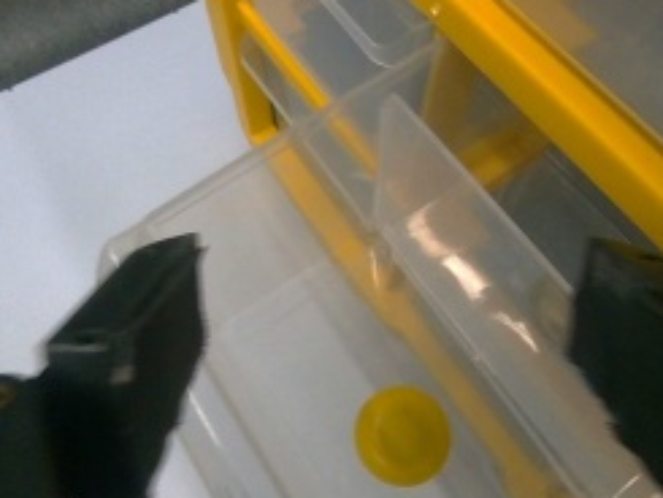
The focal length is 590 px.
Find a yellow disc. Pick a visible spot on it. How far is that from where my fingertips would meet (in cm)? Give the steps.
Where the fingertips would meet: at (375, 288), depth ≈ 11.2 cm
Yellow disc: at (399, 426), depth ≈ 17.6 cm
Forward = object depth − fingertip depth = 17.6 − 11.2 = 6.4 cm
Right of the fingertips ≈ 1.2 cm
Down from the fingertips ≈ 4.6 cm
Straight-line distance = √(forward² + right² + down²) = √(6.4² + 1.2² + 4.6²) = 8.0 cm
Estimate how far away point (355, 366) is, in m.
0.31
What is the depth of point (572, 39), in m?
0.11
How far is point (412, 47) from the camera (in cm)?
14.4
